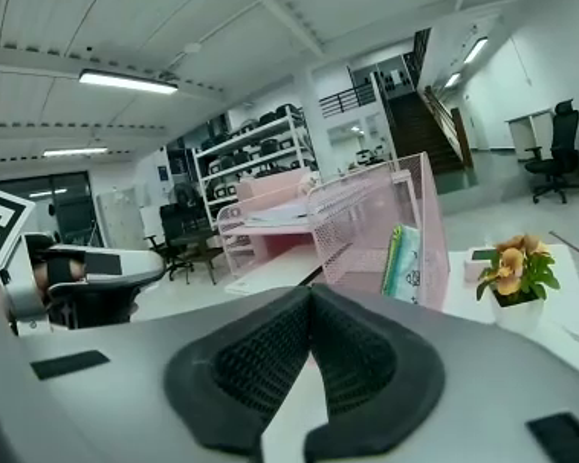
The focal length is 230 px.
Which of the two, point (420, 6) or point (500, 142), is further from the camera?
point (500, 142)

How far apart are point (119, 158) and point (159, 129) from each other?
1493mm

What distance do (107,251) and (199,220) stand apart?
14.251 ft

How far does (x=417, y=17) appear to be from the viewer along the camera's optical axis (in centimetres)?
189.1

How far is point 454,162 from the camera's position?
3.54m

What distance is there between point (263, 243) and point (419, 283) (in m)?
0.34

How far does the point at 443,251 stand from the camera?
1.428ft

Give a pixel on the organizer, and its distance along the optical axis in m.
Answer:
[365,216], 0.361 m

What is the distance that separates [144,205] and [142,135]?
1.89m

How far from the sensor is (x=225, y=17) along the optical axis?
1.73 meters

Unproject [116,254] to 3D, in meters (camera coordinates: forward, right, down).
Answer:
(0.196, -0.159, 0.028)

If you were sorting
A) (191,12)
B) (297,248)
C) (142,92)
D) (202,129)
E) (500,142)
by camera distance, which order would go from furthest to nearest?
(202,129), (500,142), (142,92), (191,12), (297,248)

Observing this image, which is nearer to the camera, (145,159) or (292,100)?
(292,100)

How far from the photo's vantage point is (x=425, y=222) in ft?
1.13

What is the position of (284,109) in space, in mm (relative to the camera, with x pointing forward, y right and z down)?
(2823, -89, -1635)

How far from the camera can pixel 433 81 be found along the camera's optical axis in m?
3.55

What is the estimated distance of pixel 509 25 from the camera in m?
1.69

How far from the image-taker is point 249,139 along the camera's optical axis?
3375 millimetres
